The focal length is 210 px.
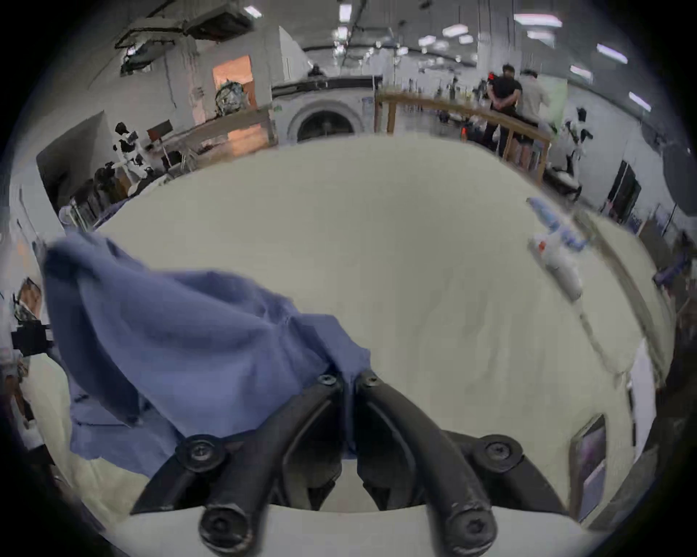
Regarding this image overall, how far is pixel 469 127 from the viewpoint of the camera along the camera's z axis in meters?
2.59

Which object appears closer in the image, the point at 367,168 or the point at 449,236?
the point at 449,236

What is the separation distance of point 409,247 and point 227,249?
280 mm

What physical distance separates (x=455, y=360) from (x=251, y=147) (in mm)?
1729

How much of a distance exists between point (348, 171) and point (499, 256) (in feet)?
1.22

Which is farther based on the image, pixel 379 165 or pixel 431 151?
pixel 431 151

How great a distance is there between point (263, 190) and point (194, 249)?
206 millimetres

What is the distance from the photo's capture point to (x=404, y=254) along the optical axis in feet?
0.88

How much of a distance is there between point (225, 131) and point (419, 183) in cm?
140.1

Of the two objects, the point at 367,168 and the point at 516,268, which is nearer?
the point at 516,268

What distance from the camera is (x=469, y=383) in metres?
0.16

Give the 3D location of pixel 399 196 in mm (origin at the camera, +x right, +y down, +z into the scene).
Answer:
(97, -157, 367)

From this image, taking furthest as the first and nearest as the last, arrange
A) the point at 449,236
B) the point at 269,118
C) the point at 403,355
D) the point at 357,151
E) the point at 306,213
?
the point at 269,118 → the point at 357,151 → the point at 306,213 → the point at 449,236 → the point at 403,355

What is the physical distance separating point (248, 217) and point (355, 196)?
20.7cm

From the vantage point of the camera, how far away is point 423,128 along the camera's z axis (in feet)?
12.02

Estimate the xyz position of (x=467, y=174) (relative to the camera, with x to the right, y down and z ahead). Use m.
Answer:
(0.325, -0.283, 0.458)

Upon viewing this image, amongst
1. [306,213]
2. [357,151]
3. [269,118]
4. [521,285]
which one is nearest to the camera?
[521,285]

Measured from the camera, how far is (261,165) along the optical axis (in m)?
0.55

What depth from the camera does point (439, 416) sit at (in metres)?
0.15

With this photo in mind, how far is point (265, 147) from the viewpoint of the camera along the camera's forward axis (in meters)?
1.27

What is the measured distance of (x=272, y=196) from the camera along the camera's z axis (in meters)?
0.40

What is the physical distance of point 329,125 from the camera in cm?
103.3

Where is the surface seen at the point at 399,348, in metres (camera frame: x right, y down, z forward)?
(0.050, 0.069, 0.192)
